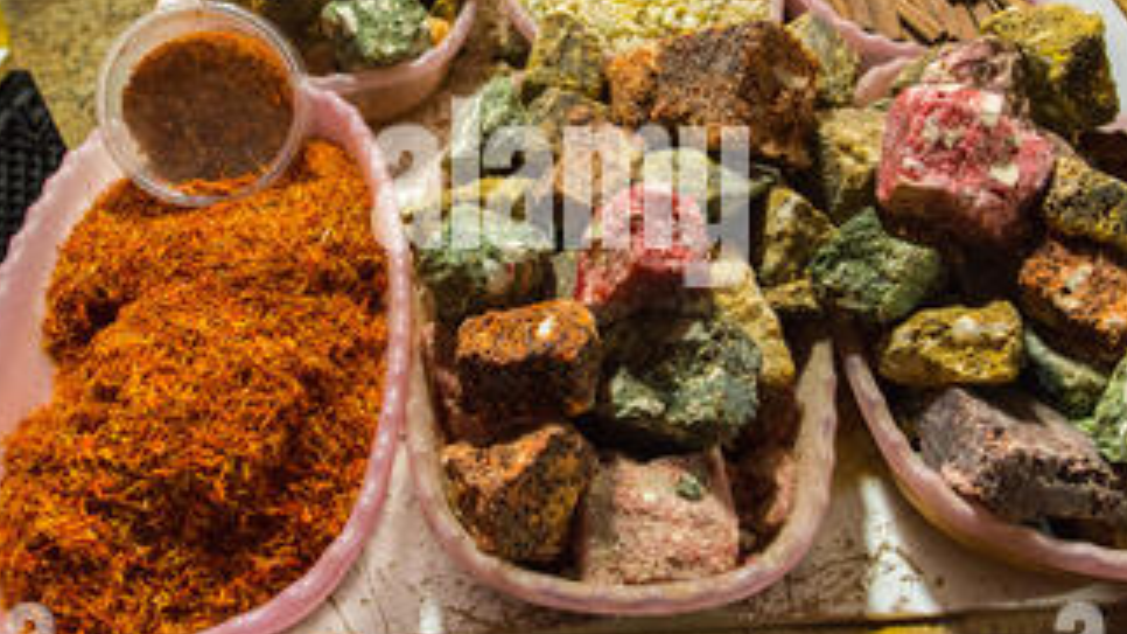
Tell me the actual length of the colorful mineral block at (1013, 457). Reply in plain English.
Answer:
The longest measurement of the colorful mineral block at (1013, 457) is around 113 millimetres.
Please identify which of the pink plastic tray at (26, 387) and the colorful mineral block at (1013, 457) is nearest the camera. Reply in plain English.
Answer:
In this photo, of the pink plastic tray at (26, 387) and the colorful mineral block at (1013, 457), the one closer to the camera is the colorful mineral block.
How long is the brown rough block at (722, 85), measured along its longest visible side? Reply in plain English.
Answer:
From one end to the other, the brown rough block at (722, 85) is roughly 126 millimetres.
